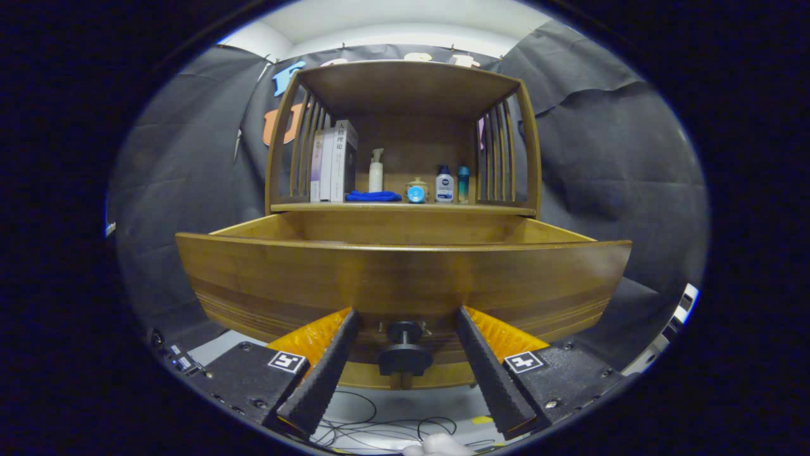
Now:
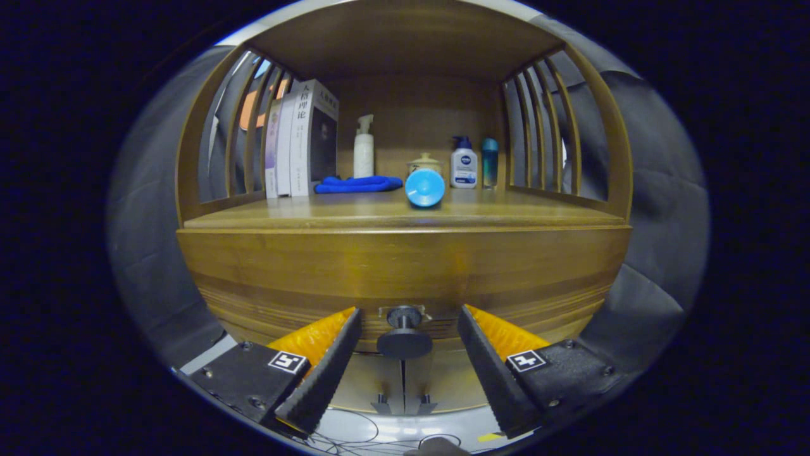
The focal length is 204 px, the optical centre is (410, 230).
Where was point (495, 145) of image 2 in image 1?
[466, 171]
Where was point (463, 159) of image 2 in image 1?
[443, 182]
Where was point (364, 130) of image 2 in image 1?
[377, 159]
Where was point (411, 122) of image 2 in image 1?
[408, 154]
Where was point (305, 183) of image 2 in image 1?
[341, 193]
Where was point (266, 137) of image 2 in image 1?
[312, 158]
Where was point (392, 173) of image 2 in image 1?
[394, 190]
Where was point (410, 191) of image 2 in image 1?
[409, 196]
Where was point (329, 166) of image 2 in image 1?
[352, 183]
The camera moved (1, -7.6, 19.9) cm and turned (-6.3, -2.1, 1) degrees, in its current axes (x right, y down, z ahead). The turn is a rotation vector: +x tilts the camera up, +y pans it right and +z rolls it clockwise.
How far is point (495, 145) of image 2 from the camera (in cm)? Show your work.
Match in image 1: (466, 171)
Lens distortion: too large to triangulate
Depth by eye ≈ 40.7 cm
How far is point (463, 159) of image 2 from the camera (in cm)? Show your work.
Match in image 1: (443, 182)
Lens distortion: too large to triangulate
Depth by eye ≈ 41.6 cm
